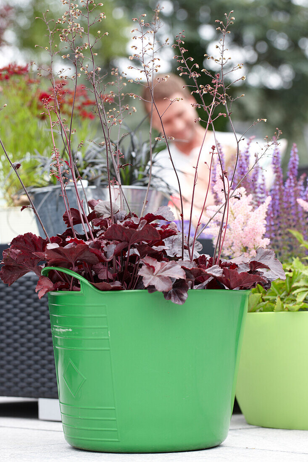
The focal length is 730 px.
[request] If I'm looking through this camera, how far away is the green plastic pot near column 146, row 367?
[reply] 129.4 cm.
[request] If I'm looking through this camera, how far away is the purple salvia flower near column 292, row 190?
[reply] 188.9 cm.
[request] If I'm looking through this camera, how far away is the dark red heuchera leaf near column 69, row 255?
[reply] 127.9 cm.
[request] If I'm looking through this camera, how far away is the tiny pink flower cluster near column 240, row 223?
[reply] 158.3 cm.
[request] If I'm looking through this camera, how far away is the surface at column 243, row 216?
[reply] 159.6 cm.
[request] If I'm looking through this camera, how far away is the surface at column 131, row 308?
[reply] 129.3 cm.
